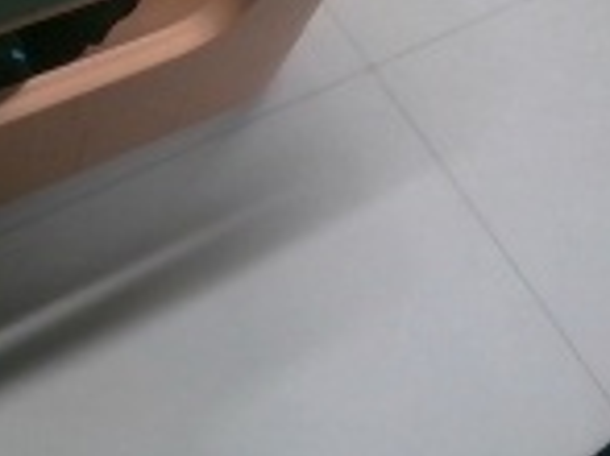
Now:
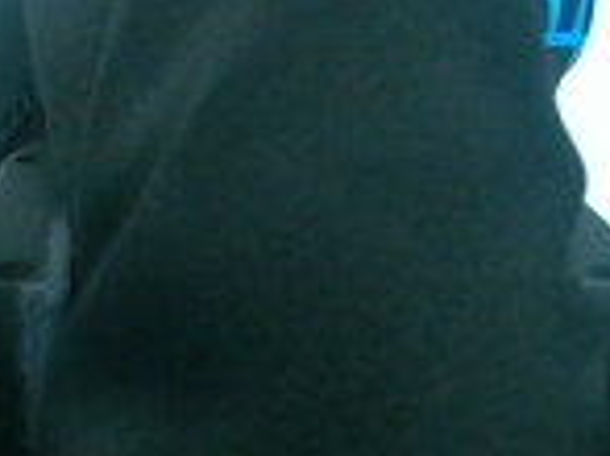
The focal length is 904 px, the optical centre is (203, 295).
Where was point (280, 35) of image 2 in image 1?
out of view
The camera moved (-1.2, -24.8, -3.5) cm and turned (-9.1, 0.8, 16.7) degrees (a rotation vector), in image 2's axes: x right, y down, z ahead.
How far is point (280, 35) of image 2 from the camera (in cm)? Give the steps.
In image 1: out of view, so can't triangulate
Depth by eye ≈ 8.5 cm
